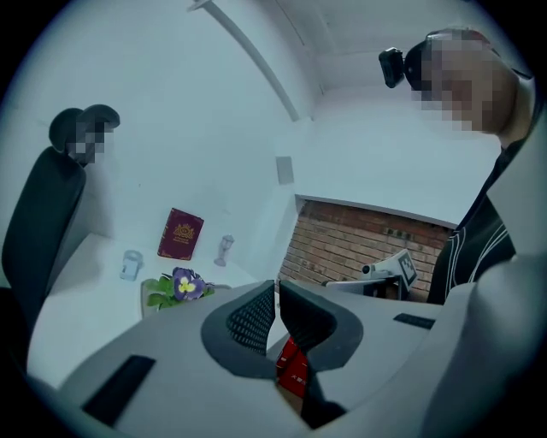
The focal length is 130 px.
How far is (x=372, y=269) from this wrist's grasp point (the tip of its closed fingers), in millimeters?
202

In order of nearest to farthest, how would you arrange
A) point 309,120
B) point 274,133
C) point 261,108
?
1. point 261,108
2. point 274,133
3. point 309,120

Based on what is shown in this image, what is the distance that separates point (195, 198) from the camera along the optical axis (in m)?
0.58

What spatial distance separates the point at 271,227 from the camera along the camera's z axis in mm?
969

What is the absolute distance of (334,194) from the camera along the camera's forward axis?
0.86 meters

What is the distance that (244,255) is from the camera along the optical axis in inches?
35.89

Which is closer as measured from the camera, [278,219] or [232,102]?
[232,102]

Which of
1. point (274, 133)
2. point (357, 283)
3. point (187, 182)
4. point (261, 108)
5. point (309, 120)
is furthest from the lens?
point (309, 120)

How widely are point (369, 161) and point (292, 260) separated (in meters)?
0.97

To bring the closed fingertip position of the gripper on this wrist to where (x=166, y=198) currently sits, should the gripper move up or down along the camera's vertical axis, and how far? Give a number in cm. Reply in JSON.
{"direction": "up", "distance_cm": 14.4}

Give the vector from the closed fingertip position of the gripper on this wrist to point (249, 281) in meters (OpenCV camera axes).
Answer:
(-0.134, 0.279, 0.518)

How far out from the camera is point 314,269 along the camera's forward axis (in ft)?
2.95

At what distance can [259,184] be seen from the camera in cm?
89.0

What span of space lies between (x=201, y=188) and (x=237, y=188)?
221 millimetres

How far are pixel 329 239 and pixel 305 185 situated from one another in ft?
1.54

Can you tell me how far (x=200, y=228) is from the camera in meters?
0.58

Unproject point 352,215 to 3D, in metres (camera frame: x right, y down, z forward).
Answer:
(0.583, -0.024, 0.873)

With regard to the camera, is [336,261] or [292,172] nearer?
[336,261]

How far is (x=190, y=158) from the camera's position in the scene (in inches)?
20.15

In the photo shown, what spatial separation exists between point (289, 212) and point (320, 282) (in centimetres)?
57.9

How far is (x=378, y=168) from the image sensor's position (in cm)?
73.6

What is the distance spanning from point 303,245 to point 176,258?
0.86m

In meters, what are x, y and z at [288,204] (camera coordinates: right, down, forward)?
(0.111, -0.105, 0.988)

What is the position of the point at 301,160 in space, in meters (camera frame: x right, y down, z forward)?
(0.228, -0.489, 1.020)

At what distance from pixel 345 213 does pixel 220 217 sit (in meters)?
0.87

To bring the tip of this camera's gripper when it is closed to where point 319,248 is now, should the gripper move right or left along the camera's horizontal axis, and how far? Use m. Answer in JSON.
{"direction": "right", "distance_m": 0.334}

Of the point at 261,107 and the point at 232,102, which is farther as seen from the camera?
the point at 261,107
